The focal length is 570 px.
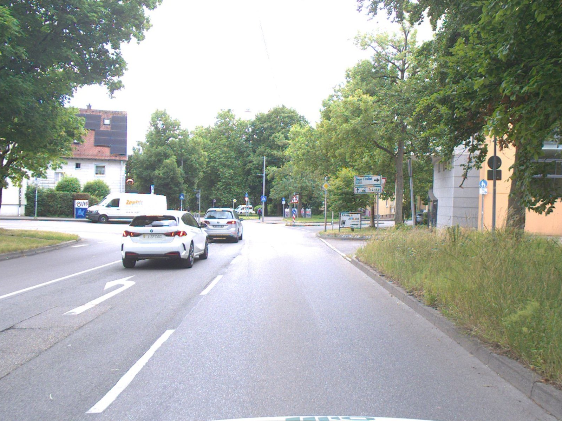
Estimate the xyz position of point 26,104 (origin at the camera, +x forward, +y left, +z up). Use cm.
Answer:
(1811, 801, 319)

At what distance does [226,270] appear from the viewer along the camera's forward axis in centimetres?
1489

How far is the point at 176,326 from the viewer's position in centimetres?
772

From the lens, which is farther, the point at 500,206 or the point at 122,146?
the point at 122,146

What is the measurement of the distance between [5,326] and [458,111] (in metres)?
6.97

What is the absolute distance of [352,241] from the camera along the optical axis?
1090 inches

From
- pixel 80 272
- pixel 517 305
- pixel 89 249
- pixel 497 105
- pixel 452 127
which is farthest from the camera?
pixel 89 249

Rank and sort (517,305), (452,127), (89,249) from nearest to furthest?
(517,305)
(452,127)
(89,249)

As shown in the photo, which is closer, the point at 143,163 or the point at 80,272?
the point at 80,272

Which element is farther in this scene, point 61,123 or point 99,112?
point 99,112

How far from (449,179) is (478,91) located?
30716 mm

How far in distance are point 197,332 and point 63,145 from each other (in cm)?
1828

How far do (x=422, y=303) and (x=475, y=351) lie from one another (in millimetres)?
2630

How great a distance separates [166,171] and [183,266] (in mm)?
54947

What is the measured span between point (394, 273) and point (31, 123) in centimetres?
1460

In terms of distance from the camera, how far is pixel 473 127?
8735 mm

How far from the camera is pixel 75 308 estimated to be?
9.10 meters

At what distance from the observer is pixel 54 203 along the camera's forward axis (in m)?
50.3

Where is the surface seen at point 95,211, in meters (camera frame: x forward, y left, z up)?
(47.48, 15.35, -0.09)

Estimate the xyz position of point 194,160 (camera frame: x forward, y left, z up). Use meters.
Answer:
(70.35, 10.69, 5.84)

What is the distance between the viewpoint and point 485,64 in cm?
617

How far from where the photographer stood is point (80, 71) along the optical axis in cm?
2086

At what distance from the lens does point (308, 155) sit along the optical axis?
156 ft
